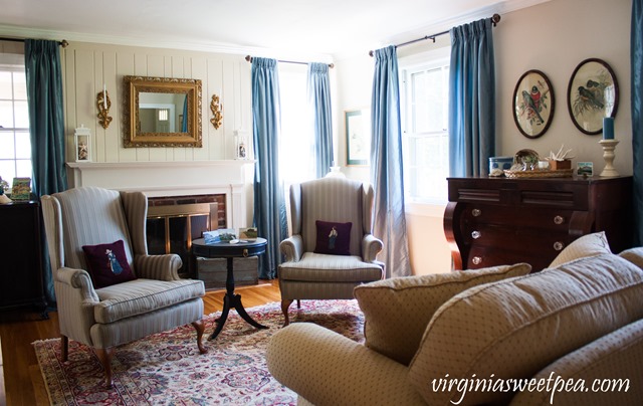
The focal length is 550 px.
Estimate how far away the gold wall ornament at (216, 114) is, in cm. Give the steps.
Endpoints: (216, 94), (216, 129)
Physical size ≈ 36.7 cm
Size in pixels = 129 − 94 = 35 px
Distance from the camera = focal length × physical size ÷ size in pixels = 550 × 36.7 ÷ 35 = 576.7 cm
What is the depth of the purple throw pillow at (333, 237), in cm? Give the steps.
Endpoints: (315, 238), (350, 238)
Physical size ≈ 29.3 cm
Size in pixels = 350 − 315 = 35 px
Distance from the camera = focal length × physical size ÷ size in pixels = 550 × 29.3 ÷ 35 = 460.4 cm
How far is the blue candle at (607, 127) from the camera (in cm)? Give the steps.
Endpoints: (608, 116), (608, 139)
Physical size ≈ 14.4 cm
Size in pixels = 139 − 116 = 23 px
Distance from the camera = focal length × physical size ÷ size in pixels = 550 × 14.4 ÷ 23 = 344.3 cm
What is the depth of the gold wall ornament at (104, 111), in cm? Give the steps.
Endpoints: (102, 89), (105, 129)
Physical size ≈ 37.0 cm
Size in pixels = √((105 − 102)² + (129 − 89)²) = 40 px
Distance from the camera = focal length × physical size ÷ size in pixels = 550 × 37.0 ÷ 40 = 508.8 cm
